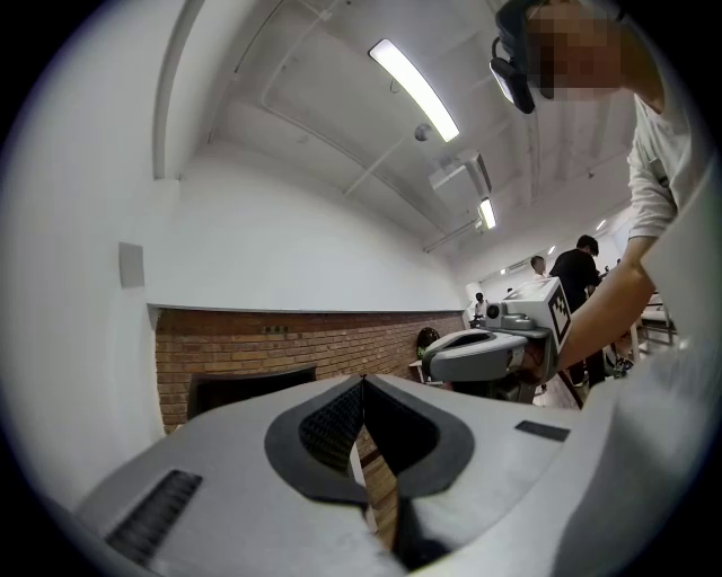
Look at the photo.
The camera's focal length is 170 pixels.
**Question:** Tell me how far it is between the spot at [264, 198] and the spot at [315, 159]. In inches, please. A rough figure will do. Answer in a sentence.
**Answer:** Going straight from the spot at [264, 198] to the spot at [315, 159] covers 37in.

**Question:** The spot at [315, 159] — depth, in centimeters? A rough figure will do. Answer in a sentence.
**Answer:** The camera sees the spot at [315, 159] at a depth of 179cm.

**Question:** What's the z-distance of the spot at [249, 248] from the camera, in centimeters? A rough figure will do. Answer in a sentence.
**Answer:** The spot at [249, 248] lies at roughly 117cm from the camera.

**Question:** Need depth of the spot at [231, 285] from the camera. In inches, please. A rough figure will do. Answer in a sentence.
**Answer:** Along the camera's viewing axis, the spot at [231, 285] is 40in out.

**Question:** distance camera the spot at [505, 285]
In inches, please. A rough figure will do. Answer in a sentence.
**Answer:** In this image, the depth of the spot at [505, 285] is roughly 157in.

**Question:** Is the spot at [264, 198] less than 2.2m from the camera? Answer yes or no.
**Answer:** yes

